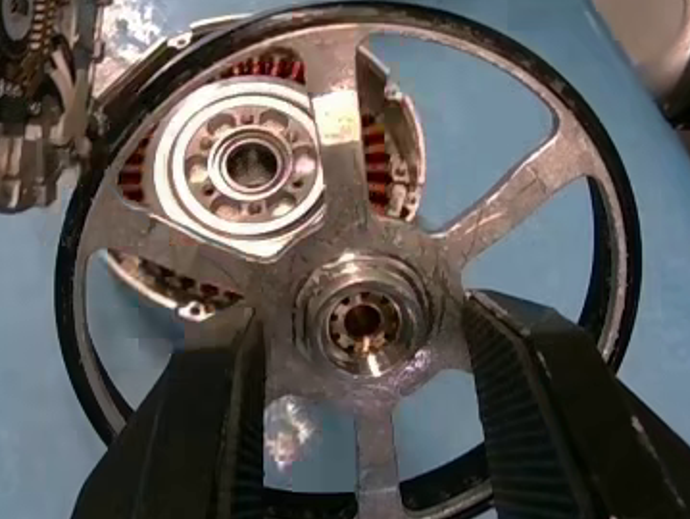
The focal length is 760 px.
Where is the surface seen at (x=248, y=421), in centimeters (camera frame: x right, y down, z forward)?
(-1.0, 1.7, 8.0)

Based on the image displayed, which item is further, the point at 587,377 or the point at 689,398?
the point at 689,398

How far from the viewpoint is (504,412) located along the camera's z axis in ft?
0.286

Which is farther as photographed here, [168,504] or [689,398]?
[689,398]

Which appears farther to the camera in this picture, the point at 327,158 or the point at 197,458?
the point at 327,158

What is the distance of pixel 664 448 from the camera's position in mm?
72

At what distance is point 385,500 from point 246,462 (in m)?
0.045

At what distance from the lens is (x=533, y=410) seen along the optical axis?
78mm

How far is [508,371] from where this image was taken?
0.285 ft

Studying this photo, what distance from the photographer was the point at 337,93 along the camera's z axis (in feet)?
0.323

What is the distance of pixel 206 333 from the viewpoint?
0.087 m

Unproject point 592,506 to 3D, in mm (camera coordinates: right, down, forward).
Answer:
(21, 21, 67)

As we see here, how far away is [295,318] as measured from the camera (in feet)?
0.340

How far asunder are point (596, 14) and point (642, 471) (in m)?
0.241

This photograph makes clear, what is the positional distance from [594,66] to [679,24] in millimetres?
151

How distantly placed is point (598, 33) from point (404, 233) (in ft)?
0.660

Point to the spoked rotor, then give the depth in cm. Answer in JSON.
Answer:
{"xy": [348, 275], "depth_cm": 10.1}

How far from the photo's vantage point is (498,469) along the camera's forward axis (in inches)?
3.53
